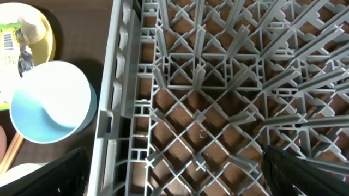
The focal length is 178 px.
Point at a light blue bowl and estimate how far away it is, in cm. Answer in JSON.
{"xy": [49, 101], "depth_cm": 29.2}
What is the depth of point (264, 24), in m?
0.284
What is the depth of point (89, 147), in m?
0.279
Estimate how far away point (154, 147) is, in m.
0.262
